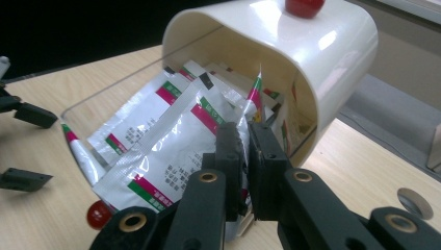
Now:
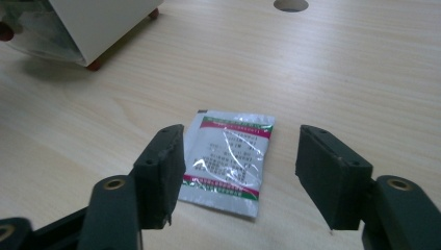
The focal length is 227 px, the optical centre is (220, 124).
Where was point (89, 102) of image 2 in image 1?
out of view
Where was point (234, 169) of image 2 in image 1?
out of view
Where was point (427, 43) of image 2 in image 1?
out of view
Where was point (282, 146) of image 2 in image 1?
out of view
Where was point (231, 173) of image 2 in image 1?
out of view
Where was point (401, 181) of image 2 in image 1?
on the gripper
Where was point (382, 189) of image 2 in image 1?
on the gripper
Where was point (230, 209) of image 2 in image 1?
out of view
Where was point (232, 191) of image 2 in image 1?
out of view
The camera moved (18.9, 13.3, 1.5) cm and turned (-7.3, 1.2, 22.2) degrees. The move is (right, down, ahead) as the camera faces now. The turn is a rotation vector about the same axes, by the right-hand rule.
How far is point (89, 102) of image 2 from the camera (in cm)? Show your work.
Match in image 1: out of view, so can't triangulate
Depth ≈ 22.3 cm
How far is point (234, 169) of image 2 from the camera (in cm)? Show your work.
Match in image 1: out of view, so can't triangulate
Depth ≈ 16.2 cm
